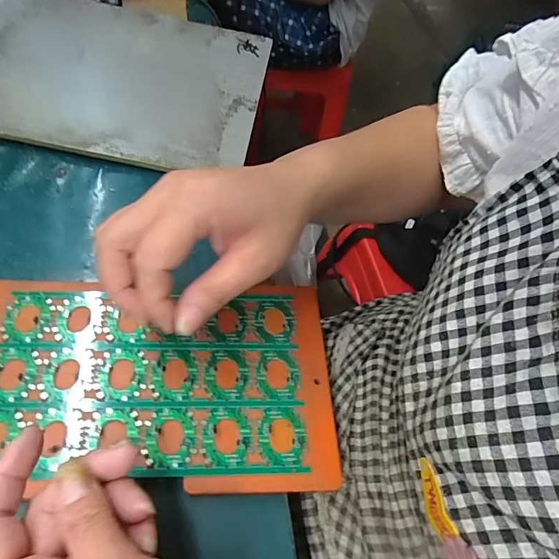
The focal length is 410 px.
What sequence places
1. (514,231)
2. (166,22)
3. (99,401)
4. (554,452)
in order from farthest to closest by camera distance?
(166,22), (99,401), (514,231), (554,452)

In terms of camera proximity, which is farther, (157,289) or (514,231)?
(514,231)

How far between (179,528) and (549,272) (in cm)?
23.6

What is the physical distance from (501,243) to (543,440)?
0.10m

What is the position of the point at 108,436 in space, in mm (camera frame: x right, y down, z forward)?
(-103, 94, 239)

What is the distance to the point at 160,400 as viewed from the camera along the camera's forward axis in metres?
0.26

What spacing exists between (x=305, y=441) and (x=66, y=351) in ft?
0.54

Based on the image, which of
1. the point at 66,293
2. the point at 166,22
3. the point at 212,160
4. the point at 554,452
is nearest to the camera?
the point at 554,452

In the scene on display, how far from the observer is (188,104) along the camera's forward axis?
0.39 m

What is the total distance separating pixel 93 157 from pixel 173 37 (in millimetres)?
172

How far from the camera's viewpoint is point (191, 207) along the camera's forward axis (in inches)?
7.67

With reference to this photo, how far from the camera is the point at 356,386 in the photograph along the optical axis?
32.5 centimetres

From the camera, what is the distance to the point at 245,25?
0.88m

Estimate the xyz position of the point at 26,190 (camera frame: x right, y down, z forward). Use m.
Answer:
(-0.224, -0.079, 0.344)

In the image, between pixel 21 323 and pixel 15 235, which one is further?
pixel 15 235

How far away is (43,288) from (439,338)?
264 mm

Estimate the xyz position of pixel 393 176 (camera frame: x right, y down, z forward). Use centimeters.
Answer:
(8.8, -8.1, 32.4)

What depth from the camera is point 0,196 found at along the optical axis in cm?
33.8

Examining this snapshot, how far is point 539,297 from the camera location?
191 millimetres

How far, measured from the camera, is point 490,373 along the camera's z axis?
192 millimetres

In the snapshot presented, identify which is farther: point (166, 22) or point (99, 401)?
point (166, 22)

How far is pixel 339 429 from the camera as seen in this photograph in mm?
304

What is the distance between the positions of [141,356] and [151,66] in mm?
314
